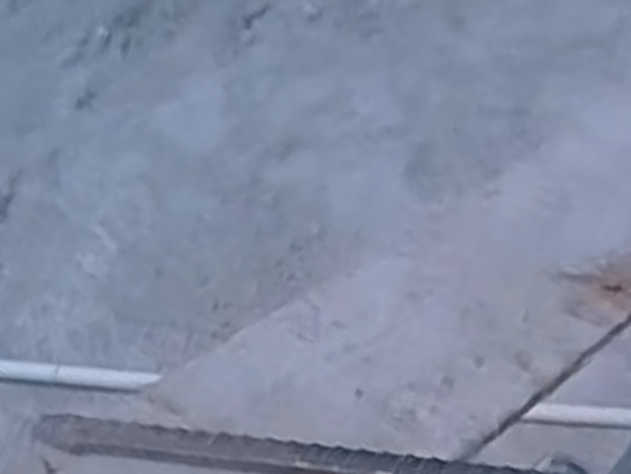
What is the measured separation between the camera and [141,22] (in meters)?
1.760

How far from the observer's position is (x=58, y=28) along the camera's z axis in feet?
5.762

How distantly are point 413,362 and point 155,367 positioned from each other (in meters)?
0.895

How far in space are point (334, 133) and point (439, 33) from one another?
0.242 metres

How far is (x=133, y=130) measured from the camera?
5.464ft

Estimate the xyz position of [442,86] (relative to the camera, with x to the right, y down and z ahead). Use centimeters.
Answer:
(19.8, -23.5, 174.5)

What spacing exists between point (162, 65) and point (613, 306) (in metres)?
1.137

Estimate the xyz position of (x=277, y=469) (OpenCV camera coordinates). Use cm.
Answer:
(-2.1, 12.5, 57.3)

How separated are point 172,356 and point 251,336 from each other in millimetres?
862

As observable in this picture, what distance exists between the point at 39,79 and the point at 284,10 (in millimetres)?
413

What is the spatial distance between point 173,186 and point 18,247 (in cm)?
25.8

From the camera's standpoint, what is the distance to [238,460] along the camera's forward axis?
1.880ft

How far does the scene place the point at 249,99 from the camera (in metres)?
1.719

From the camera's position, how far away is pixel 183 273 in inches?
66.89

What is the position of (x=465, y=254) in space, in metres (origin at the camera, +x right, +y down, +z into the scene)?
(0.107, 0.013, 0.785)

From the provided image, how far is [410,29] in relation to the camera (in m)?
1.776

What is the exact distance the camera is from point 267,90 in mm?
1727

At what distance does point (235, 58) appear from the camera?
1.746 meters
